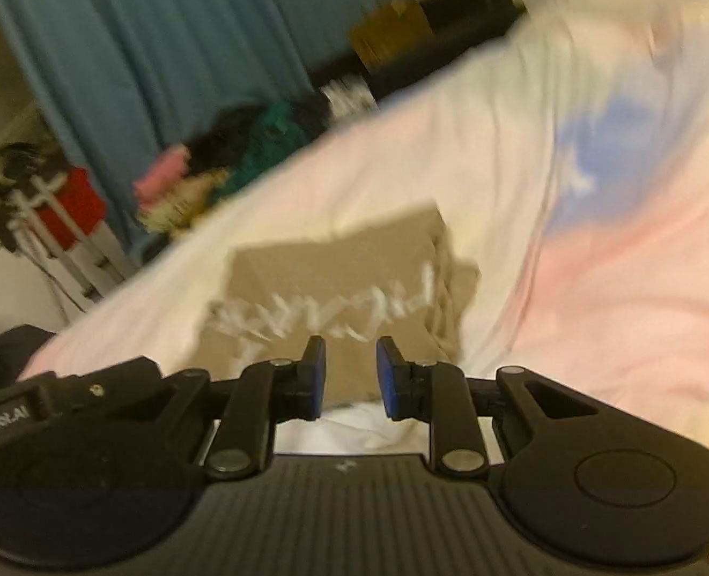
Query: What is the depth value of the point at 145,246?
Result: 1275 mm
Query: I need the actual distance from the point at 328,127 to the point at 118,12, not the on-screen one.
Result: 968 mm
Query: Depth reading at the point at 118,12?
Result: 1011 mm
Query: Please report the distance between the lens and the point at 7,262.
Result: 1306 mm
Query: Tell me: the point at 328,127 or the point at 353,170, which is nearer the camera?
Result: The point at 353,170
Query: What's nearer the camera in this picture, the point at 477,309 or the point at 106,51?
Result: The point at 477,309
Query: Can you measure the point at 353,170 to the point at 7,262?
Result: 1780 mm
